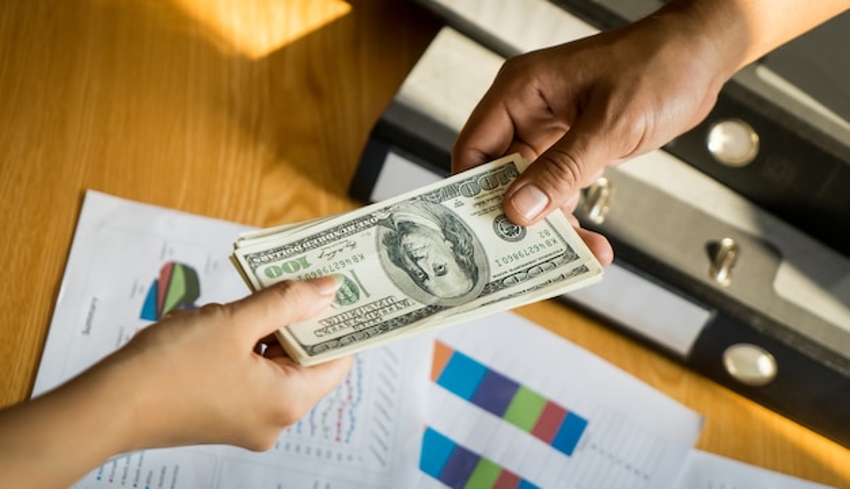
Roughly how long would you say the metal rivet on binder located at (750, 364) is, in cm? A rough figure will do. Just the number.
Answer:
3
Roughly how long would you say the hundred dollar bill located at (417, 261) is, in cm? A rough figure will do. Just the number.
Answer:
15
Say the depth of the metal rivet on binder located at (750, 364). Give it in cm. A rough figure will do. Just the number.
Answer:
75
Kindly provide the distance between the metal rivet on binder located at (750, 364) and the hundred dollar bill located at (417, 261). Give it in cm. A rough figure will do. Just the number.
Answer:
21
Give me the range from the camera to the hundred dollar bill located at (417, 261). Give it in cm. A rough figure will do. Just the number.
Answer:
66
